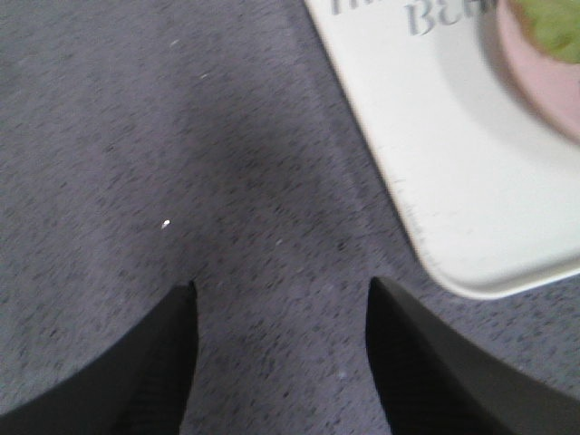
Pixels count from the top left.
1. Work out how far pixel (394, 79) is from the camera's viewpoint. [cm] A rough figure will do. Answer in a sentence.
The depth of pixel (394, 79) is 30 cm.
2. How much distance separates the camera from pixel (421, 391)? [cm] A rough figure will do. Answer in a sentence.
The camera sees pixel (421, 391) at a depth of 8 cm.
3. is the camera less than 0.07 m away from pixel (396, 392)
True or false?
False
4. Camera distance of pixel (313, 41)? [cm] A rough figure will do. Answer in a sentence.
Relative to the camera, pixel (313, 41) sits at a depth of 32 cm.
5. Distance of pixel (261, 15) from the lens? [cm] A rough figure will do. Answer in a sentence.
Pixel (261, 15) appears at a camera distance of 34 cm.
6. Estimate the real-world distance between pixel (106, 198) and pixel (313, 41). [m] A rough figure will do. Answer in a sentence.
As the crow flies, pixel (106, 198) to pixel (313, 41) is 0.18 m.
